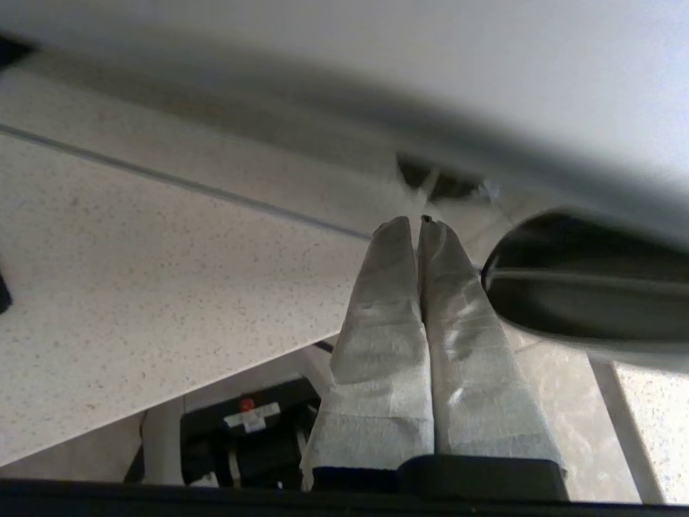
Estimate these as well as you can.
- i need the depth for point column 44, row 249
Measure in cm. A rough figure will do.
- 33 cm
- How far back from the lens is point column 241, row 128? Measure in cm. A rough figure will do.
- 33 cm
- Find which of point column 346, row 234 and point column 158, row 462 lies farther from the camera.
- point column 158, row 462
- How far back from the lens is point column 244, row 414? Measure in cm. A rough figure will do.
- 100 cm
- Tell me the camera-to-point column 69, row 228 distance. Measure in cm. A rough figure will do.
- 33 cm
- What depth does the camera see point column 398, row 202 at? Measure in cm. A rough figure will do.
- 34 cm
